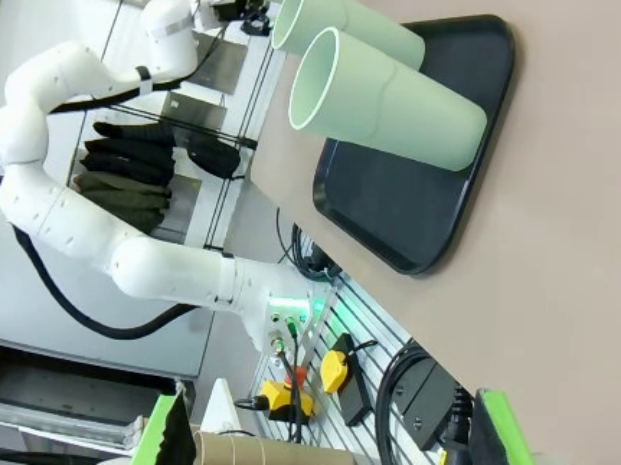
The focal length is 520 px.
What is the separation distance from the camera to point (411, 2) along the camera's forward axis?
62.6 centimetres

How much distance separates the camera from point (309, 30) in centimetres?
50.7

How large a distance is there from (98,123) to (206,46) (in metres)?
1.084

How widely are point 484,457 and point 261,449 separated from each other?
2.122ft

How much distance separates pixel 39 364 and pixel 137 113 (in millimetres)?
3017

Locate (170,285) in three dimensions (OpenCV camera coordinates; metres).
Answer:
(-0.245, 0.092, 0.891)

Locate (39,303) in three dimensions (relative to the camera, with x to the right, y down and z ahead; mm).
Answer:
(-2399, 599, 4173)

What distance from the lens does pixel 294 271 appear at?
101.8cm

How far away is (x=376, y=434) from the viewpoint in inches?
27.88

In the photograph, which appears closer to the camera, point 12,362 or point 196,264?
point 196,264

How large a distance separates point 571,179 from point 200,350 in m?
4.667

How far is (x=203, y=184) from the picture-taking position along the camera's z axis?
176.04 inches

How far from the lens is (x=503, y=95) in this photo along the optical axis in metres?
0.422

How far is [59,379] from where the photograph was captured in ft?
16.829

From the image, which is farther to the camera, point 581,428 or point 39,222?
point 39,222

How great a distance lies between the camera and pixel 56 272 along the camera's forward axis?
4.006 meters

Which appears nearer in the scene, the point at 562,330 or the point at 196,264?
the point at 562,330
